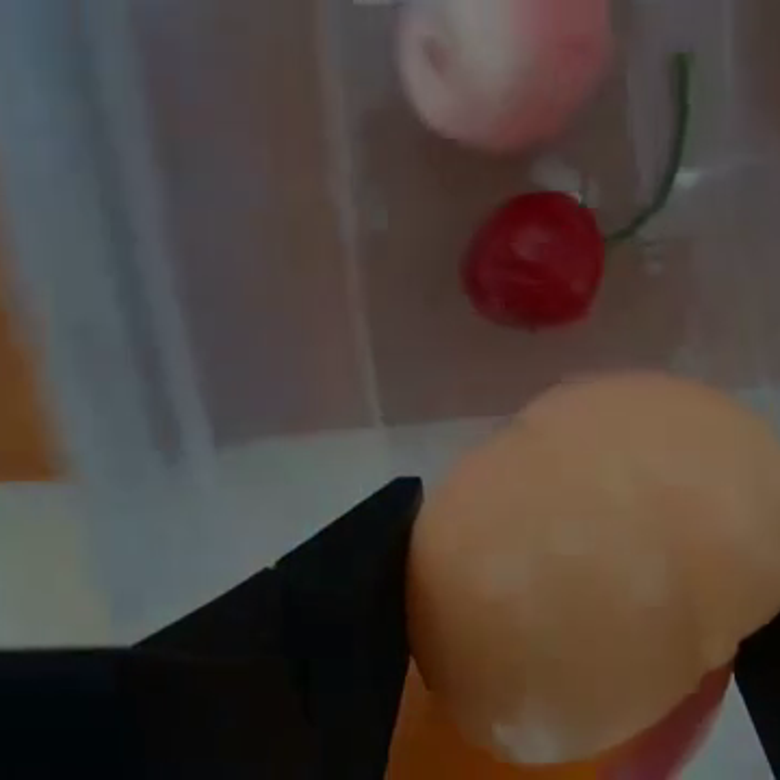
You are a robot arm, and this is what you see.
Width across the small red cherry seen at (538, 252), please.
about 24mm
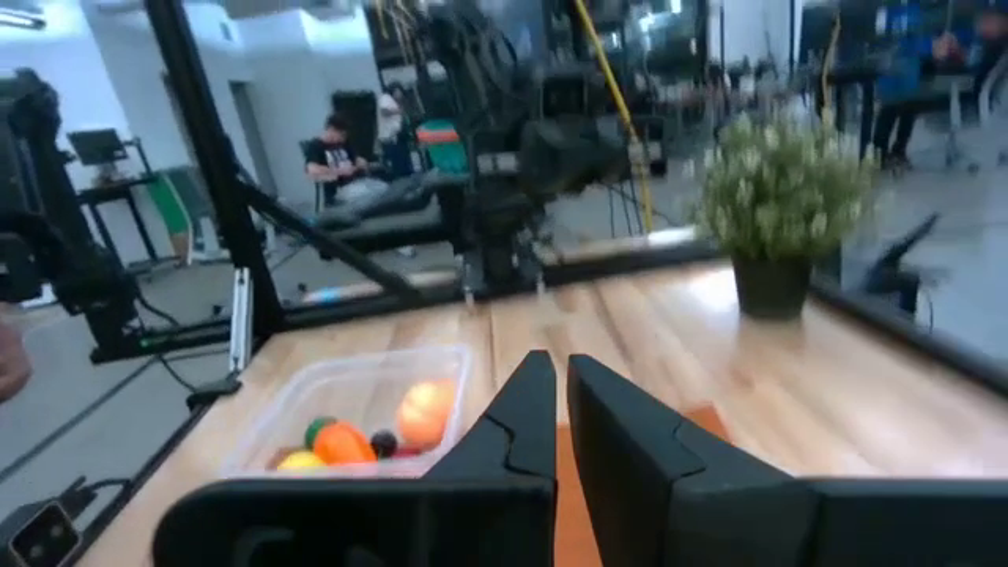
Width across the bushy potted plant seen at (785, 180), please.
about 151mm
